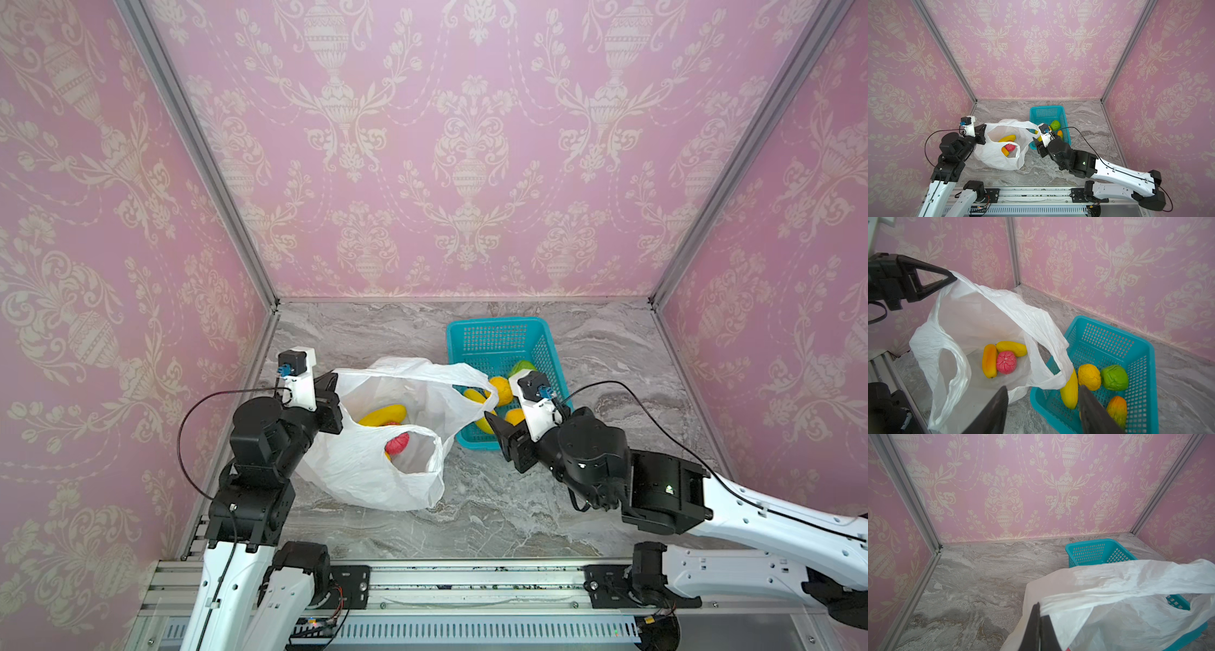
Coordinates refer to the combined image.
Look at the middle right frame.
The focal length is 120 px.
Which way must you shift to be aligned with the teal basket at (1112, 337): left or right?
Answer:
Easy: right.
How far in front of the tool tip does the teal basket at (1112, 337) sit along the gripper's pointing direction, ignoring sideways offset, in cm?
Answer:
About 31.8 centimeters along the axis.
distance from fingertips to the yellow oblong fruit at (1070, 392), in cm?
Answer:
I'd put it at 29.3 centimeters.
